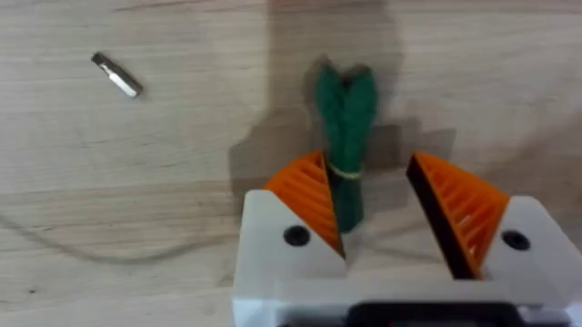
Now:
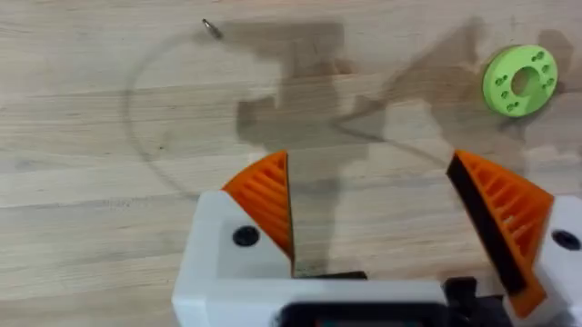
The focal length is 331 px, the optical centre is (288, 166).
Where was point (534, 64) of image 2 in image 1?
out of view
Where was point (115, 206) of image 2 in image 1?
out of view
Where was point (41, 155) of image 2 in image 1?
out of view
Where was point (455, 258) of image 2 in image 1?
out of view
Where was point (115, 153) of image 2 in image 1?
out of view
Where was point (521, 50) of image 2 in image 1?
out of view
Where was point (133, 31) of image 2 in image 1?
out of view
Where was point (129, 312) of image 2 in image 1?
out of view
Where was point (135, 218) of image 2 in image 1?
out of view
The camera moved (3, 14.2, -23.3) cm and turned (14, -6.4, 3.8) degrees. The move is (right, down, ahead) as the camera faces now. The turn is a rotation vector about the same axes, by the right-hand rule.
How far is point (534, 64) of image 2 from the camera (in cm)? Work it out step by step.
Same point in image 1: out of view, so can't triangulate
Estimated depth ~ 37.7 cm
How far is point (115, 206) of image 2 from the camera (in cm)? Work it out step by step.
Same point in image 1: out of view, so can't triangulate
Estimated depth ~ 42.2 cm
